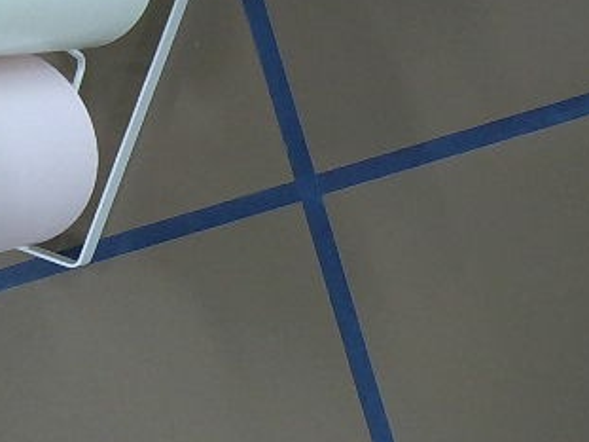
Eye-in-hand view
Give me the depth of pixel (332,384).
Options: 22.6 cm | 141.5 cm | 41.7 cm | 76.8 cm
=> 41.7 cm
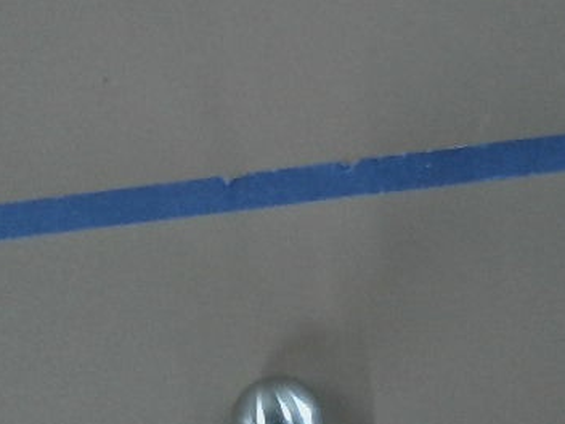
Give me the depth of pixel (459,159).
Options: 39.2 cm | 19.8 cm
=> 19.8 cm
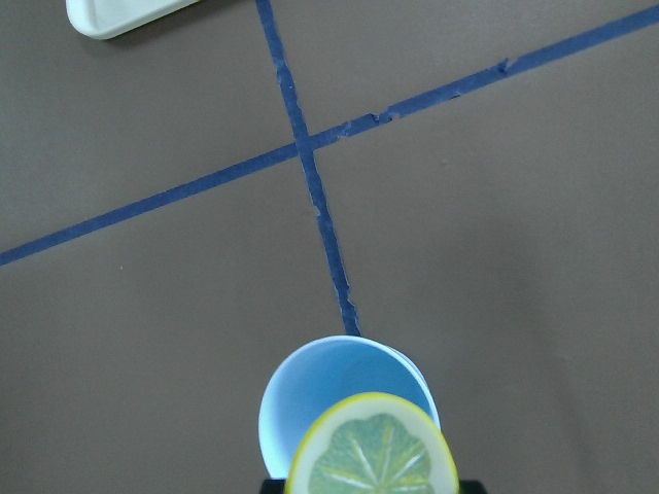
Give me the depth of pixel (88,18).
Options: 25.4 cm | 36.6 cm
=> 36.6 cm
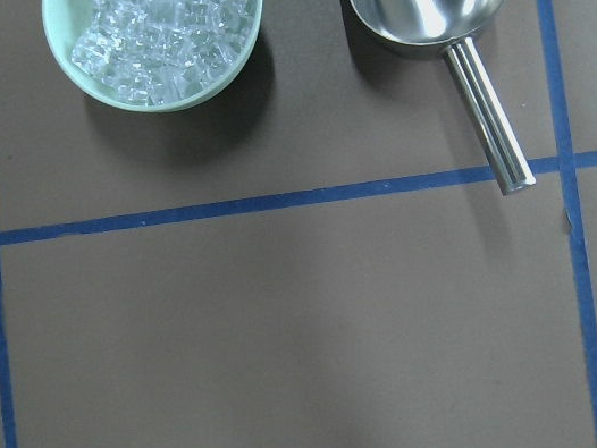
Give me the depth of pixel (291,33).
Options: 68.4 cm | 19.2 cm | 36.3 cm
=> 36.3 cm
